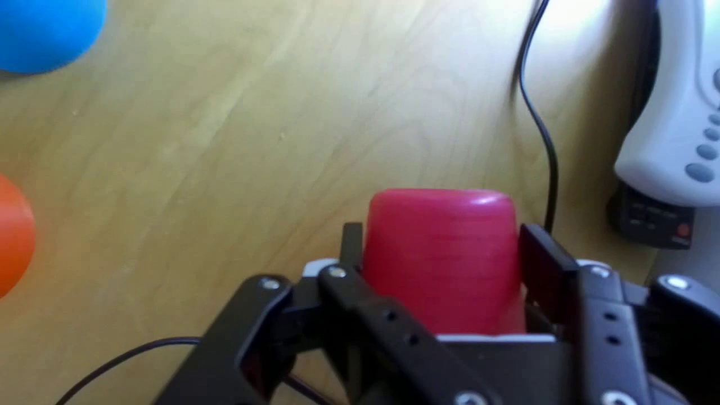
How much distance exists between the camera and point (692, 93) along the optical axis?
0.230m

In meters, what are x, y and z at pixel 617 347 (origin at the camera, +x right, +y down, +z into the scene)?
(0.052, 0.030, 0.085)

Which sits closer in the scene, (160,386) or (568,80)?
(160,386)

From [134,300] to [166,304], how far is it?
0.016 meters

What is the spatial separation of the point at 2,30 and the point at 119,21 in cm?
5.5

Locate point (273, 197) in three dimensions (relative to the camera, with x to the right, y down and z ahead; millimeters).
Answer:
(-51, -4, 235)

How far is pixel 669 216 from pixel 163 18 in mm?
318

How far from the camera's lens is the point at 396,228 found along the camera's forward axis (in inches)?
5.87

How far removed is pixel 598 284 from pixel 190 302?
19.3 cm

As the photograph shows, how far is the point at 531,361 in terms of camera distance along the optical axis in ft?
0.294

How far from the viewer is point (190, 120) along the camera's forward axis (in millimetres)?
232

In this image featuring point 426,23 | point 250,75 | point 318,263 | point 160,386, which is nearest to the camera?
point 318,263

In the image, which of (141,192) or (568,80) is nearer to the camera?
(141,192)

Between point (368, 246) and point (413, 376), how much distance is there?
83mm

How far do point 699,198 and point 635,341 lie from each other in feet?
0.615

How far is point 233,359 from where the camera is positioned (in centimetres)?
8.7

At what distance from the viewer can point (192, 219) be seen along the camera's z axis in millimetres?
226

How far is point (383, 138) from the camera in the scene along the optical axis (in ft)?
0.823

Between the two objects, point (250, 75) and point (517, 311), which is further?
point (250, 75)

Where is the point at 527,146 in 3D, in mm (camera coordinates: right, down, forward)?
(107, -37, 269)

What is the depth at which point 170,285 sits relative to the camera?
22.1 centimetres

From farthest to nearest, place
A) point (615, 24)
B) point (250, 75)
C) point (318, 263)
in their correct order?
point (615, 24) > point (250, 75) > point (318, 263)

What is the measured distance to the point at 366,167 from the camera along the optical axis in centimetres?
24.7
